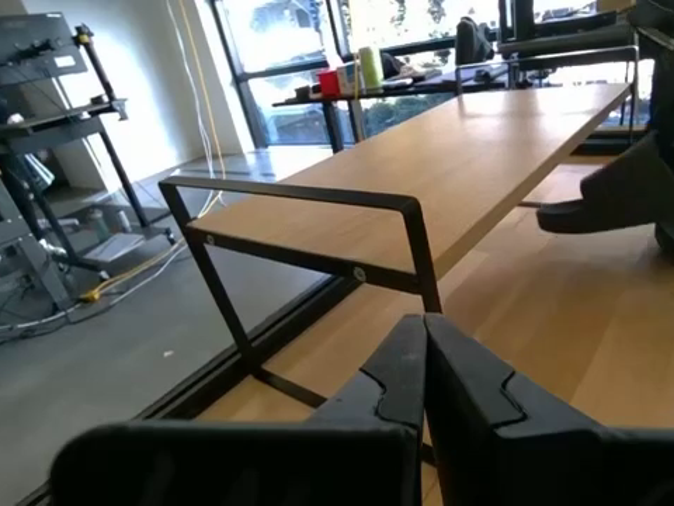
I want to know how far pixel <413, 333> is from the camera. 90mm.
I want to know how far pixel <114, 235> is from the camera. 3485mm.
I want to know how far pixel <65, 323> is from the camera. 2675mm.
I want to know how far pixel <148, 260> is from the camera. 3249mm.
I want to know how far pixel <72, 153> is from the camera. 4587mm.
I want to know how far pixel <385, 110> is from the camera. 3020mm.
